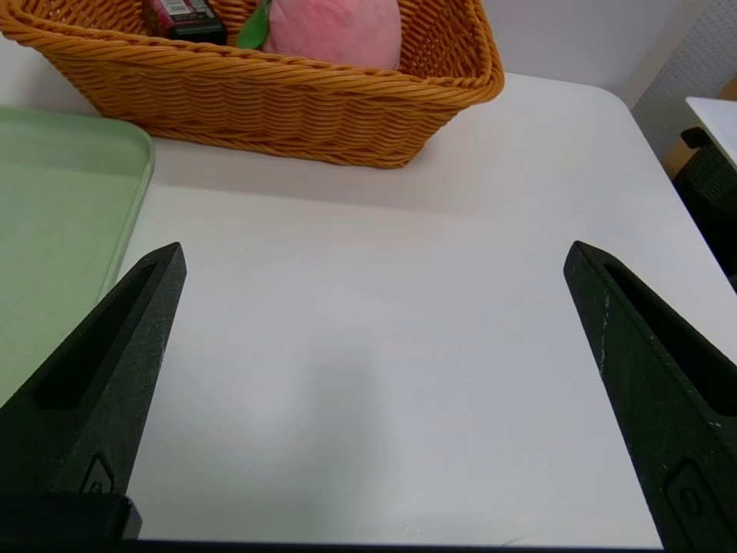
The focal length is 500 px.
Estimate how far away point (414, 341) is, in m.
0.284
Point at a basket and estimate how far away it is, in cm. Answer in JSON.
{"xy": [229, 97], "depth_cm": 30.9}
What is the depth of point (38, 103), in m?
0.364
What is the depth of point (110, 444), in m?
0.085
